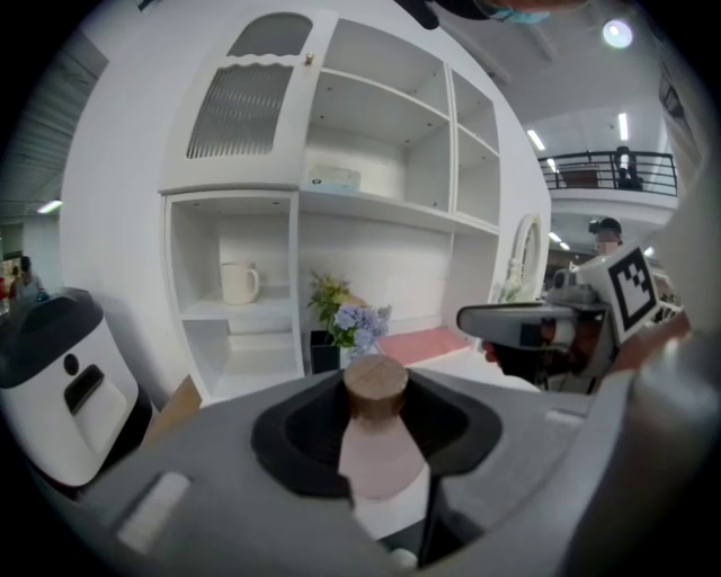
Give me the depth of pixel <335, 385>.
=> It's 0.089 metres away.
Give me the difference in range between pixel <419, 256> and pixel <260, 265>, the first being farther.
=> Close to 0.224 metres.
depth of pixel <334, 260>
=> 0.628 metres, roughly.
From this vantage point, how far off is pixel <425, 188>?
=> Looks like 0.530 metres.
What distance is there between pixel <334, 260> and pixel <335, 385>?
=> Around 0.571 metres, point to point.
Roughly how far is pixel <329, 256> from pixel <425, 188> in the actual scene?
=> Close to 0.423 metres.
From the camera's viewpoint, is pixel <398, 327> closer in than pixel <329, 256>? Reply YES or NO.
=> NO
